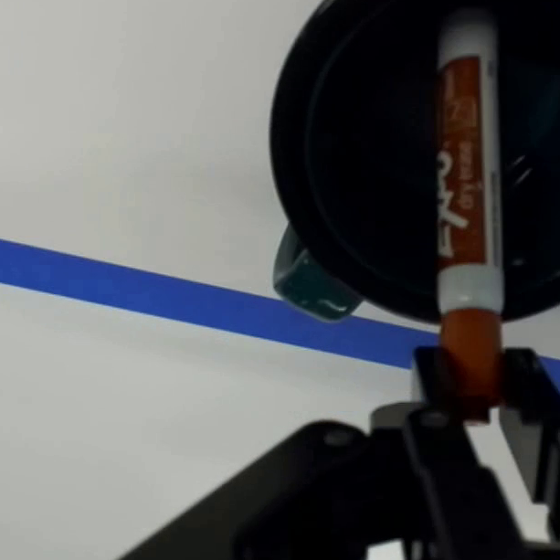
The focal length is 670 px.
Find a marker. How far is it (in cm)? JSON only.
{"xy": [470, 287], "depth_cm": 17.0}
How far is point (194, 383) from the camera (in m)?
0.334
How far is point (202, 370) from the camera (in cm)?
32.9
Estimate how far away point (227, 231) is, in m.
0.286
